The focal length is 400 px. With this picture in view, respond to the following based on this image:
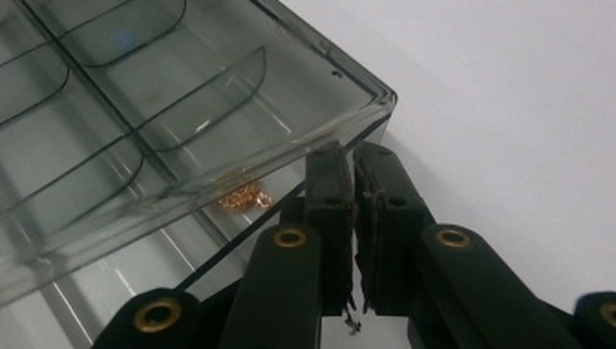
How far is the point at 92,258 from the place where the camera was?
14.0 cm

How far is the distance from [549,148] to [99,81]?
0.20 m

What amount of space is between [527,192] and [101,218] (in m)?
0.17

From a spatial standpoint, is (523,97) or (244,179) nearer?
(244,179)

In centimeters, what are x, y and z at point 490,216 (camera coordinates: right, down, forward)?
(7.1, 1.6, 15.4)

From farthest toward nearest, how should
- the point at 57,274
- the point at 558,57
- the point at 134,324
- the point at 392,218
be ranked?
1. the point at 558,57
2. the point at 57,274
3. the point at 392,218
4. the point at 134,324

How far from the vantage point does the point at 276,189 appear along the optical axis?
15.5cm

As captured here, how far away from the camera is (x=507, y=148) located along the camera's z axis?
169mm

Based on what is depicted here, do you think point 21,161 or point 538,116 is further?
point 538,116

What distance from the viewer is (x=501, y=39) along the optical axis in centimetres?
20.0

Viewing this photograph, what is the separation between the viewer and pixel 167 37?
7.45 inches

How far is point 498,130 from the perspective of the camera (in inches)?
6.82

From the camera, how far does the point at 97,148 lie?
15.9cm

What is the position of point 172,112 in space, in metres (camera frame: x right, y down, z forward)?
(-0.058, -0.027, 0.169)

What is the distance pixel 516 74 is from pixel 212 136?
0.15m

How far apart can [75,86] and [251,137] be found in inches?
3.26

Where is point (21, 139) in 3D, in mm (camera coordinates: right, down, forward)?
(-117, -14, 160)

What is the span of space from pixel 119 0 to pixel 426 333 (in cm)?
21.0

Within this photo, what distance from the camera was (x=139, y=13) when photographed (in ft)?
0.64

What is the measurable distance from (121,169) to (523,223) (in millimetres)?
158

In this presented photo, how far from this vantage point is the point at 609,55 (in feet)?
0.65

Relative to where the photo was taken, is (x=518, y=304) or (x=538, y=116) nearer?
(x=518, y=304)

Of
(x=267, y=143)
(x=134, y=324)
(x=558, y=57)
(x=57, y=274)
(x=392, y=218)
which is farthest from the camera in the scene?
(x=558, y=57)
